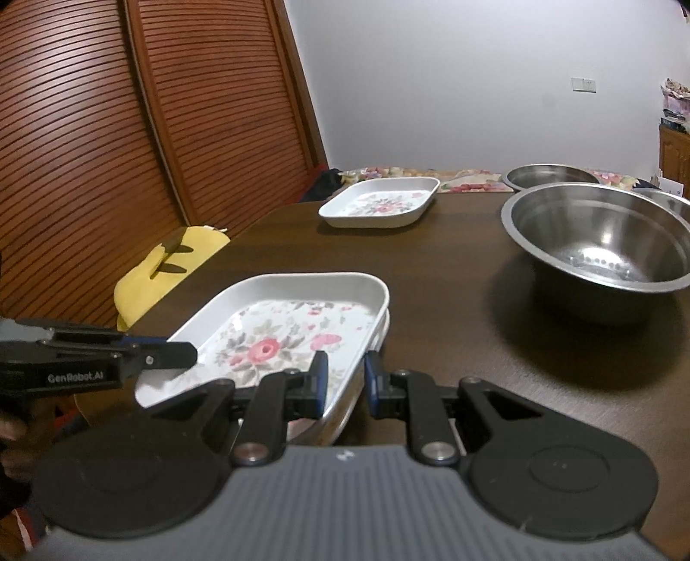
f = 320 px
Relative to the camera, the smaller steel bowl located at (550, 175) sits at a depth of 341 millimetres.
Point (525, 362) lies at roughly 163 millimetres from the camera.
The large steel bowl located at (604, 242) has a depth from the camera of 230 millimetres.
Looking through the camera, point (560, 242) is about 250 millimetres away.
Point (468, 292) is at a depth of 230 millimetres.
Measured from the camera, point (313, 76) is 2039 millimetres away.
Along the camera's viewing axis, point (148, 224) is 781 millimetres out.
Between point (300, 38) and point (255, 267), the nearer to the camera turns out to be point (255, 267).
